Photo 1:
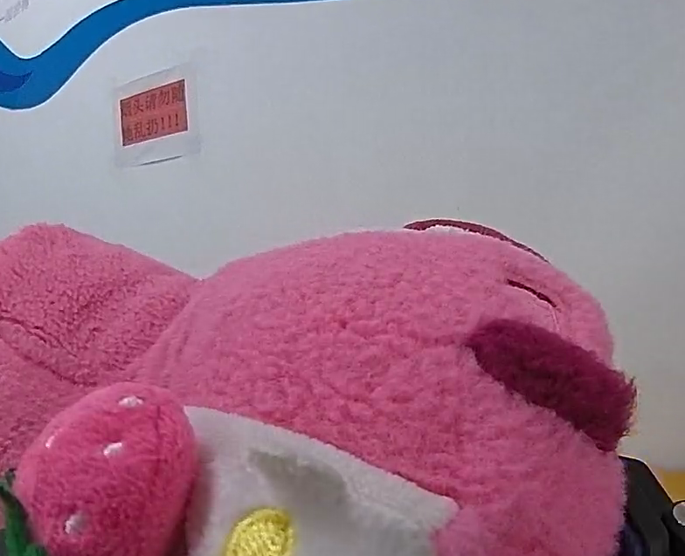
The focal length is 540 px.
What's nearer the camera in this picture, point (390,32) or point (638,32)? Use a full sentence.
Between point (390,32) and point (638,32), the one more in the foreground is point (638,32).
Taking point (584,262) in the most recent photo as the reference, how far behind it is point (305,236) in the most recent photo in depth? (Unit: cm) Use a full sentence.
The difference in camera distance, point (305,236) in the most recent photo minus point (584,262) in the most recent photo, is 20.4 centimetres.
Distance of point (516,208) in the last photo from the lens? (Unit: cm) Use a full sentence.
The scene depth at point (516,208) in the last photo is 77.5 centimetres.
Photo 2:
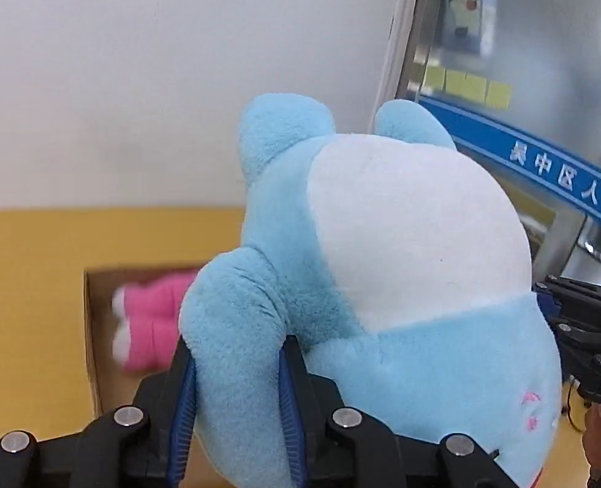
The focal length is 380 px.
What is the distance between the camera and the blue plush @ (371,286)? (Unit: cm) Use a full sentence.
The range from the camera to the blue plush @ (371,286) is 10.9 centimetres.
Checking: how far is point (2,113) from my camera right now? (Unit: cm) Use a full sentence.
From the lens, point (2,113) is about 55.1 centimetres away.
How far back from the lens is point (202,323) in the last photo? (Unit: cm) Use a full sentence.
The image puts point (202,323) in the last photo at a depth of 10.2 centimetres.
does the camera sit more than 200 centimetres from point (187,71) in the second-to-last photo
nope
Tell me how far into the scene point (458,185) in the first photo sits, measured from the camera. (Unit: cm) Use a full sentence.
Measured from the camera, point (458,185) in the first photo is 80.7 centimetres away.
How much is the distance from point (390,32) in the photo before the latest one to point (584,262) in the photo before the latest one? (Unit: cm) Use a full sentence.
Between point (390,32) in the photo before the latest one and point (584,262) in the photo before the latest one, the distance is 47.6 centimetres.
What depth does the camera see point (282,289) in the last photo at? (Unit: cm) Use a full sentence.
Looking through the camera, point (282,289) in the last photo is about 11.4 centimetres away.
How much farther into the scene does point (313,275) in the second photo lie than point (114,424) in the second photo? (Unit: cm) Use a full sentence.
The additional distance from the camera to point (313,275) in the second photo, beyond point (114,424) in the second photo, is 4.4 centimetres.
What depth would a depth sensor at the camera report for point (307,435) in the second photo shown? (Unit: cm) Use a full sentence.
Judging by eye, point (307,435) in the second photo shown is 7.5 centimetres from the camera.
